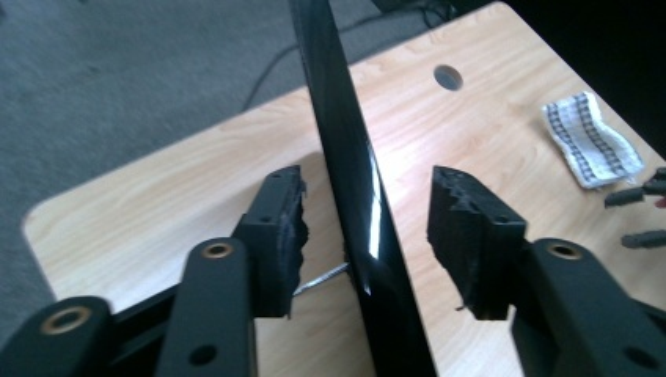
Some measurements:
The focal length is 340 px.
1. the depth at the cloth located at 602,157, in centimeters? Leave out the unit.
48.4
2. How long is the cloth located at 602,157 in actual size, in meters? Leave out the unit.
0.136
